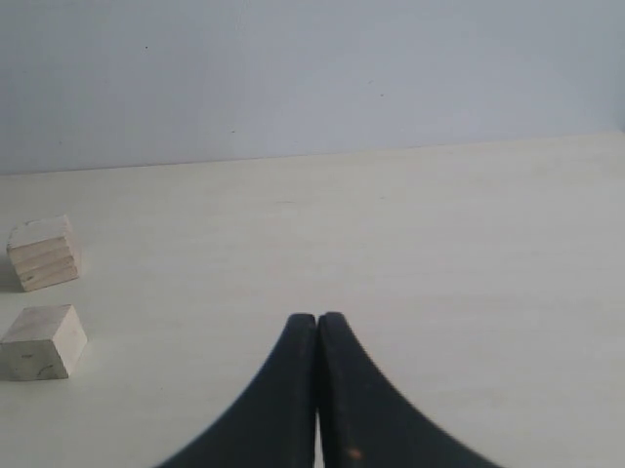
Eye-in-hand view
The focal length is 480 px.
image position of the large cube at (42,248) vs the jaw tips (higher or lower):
higher
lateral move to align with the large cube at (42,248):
left 25.0 cm
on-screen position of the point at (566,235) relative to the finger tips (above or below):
above
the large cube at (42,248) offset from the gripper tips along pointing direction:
31.8 cm
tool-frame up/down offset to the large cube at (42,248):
down 11.4 cm
